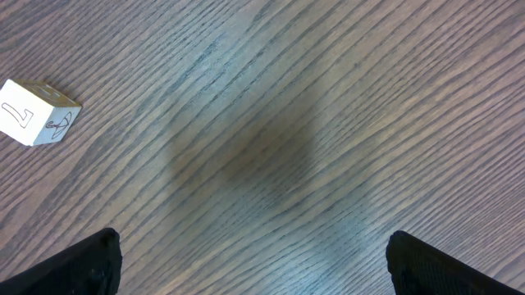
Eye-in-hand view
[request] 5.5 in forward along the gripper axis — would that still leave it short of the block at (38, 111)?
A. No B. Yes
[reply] A
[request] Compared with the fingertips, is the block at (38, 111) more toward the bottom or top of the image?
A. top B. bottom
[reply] A
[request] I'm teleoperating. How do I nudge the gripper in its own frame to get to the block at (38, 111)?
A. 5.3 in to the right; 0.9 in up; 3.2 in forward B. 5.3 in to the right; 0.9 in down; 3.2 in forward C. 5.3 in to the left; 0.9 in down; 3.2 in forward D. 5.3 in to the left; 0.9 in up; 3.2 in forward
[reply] D
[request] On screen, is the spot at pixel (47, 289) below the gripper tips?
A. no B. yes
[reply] B
